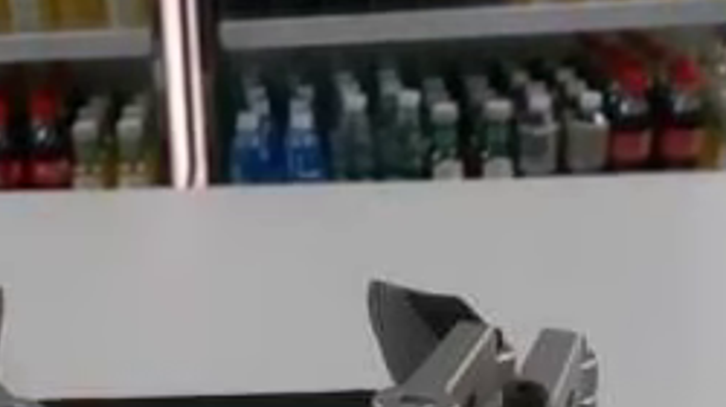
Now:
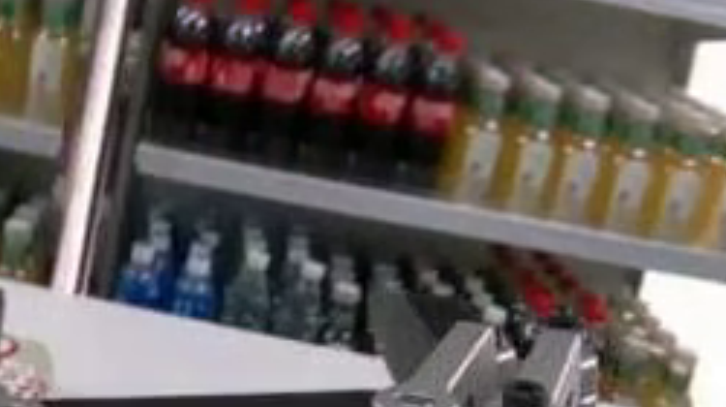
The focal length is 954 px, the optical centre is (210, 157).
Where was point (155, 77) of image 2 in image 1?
out of view
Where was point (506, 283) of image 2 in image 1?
[596, 65]
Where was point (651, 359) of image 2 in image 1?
out of view
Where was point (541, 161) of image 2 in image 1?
out of view
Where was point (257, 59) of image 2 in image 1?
out of view
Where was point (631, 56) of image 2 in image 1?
out of view
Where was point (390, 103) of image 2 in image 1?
out of view
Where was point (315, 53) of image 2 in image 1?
out of view
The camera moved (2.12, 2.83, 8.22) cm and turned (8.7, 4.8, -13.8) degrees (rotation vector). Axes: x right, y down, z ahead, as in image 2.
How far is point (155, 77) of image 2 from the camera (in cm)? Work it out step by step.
Same point in image 1: out of view, so can't triangulate
Depth by eye ≈ 133.0 cm
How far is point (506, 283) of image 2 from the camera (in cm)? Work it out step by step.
Same point in image 1: (596, 65)
Lens distortion: small
With the camera's turn undone = (596, 65) rotated by (-8.7, -4.8, 13.8) degrees = (501, 292)
Shift in y = 292 - 283 = 9 px, too small to triangulate
Depth by eye ≈ 146.9 cm
